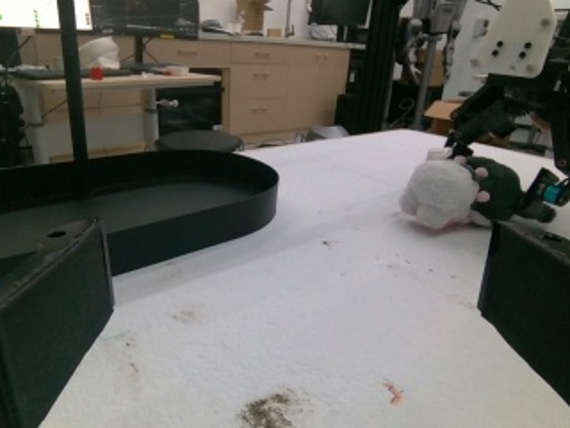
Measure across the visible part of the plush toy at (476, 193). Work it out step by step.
Physical size ≈ 5.6 cm
Edge pixels: (475, 157), (477, 223)
Size in the image = sqrt((477 - 475)^2 + (223 - 157)^2) = 66 px
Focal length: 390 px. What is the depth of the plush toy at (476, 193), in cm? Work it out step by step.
Depth = focal length * physical size / size in the image = 390 * 5.6 / 66 = 33.1 cm
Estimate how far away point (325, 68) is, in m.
3.307
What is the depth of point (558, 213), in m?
0.374
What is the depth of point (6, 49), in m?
1.466
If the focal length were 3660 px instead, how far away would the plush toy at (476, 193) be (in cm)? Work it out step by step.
Depth = focal length * physical size / size in the image = 3660 * 5.6 / 66 = 310.5 cm
